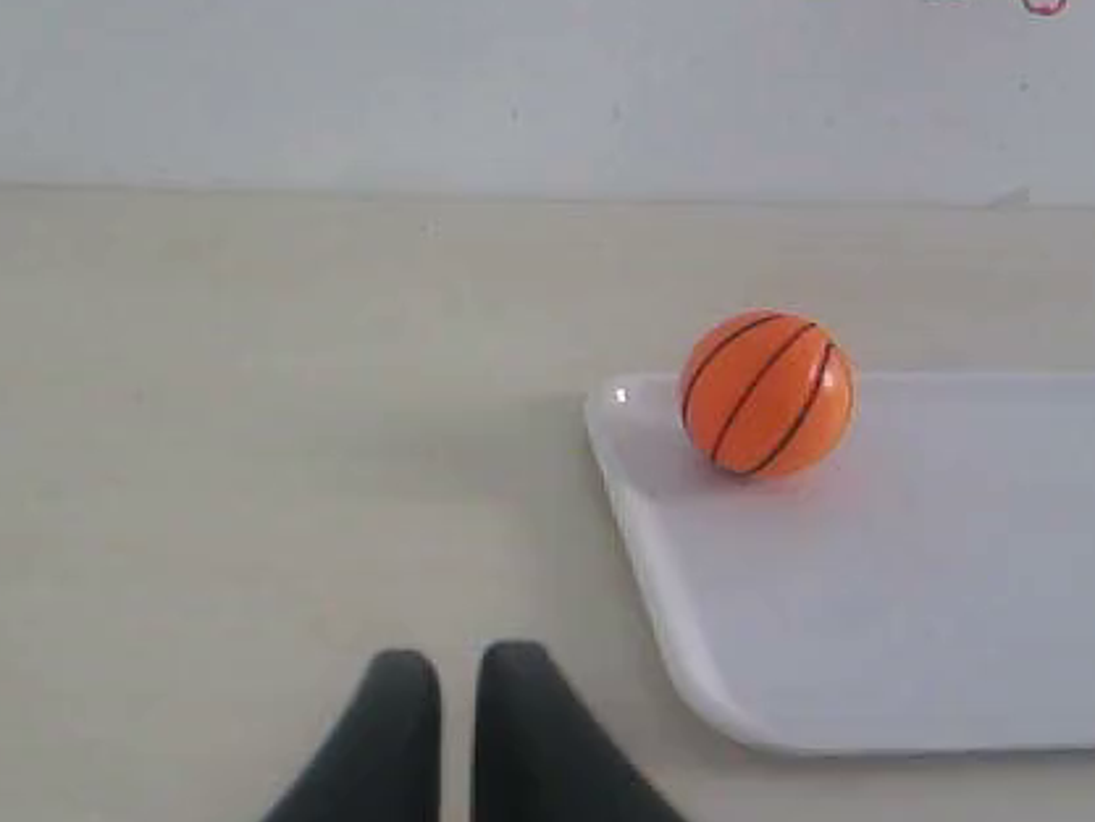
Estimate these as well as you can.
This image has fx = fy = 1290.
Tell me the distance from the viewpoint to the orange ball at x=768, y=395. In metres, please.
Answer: The orange ball at x=768, y=395 sits about 0.433 m away.
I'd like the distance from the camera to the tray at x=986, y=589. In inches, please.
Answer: Roughly 16.6 in.
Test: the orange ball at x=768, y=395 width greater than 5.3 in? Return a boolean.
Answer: False
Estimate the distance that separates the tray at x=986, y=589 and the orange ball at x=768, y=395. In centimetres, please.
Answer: approx 9.4 cm
